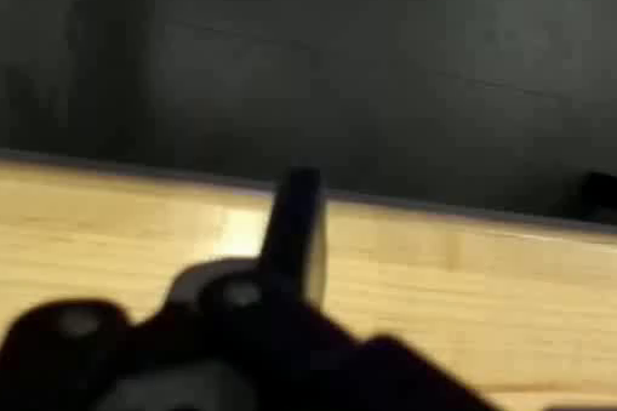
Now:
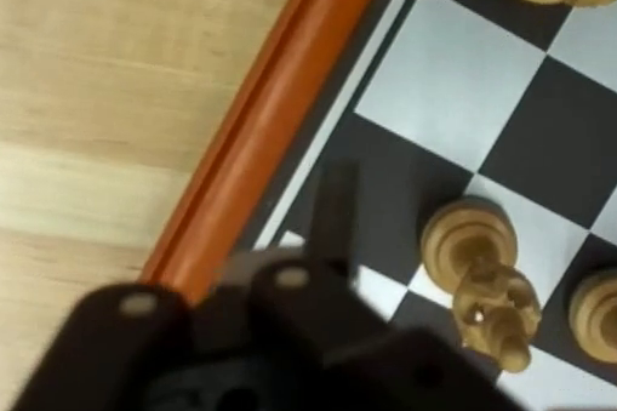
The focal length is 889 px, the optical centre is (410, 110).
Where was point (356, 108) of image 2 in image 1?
out of view
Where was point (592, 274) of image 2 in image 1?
out of view
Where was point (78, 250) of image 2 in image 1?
out of view
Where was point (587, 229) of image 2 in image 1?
out of view
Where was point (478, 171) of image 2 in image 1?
out of view
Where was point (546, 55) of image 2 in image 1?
out of view
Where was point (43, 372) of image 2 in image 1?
on the gripper
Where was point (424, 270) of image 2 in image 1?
out of view
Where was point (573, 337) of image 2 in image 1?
out of view
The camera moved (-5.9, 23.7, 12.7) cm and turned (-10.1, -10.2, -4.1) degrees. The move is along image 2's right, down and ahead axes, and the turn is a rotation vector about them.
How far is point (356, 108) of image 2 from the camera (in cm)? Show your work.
Match in image 1: out of view, so can't triangulate
Depth by eye ≈ 24.6 cm
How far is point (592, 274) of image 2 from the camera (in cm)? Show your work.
Match in image 1: out of view, so can't triangulate
Depth by eye ≈ 26.4 cm
